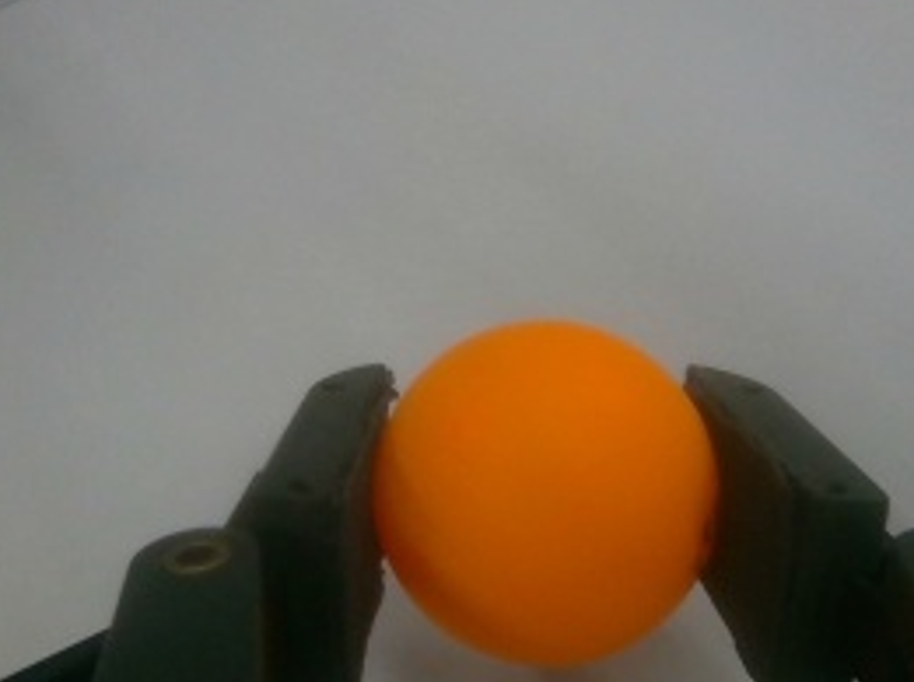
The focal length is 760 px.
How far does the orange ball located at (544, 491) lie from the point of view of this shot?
7.2 centimetres
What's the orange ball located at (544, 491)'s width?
3.5 centimetres
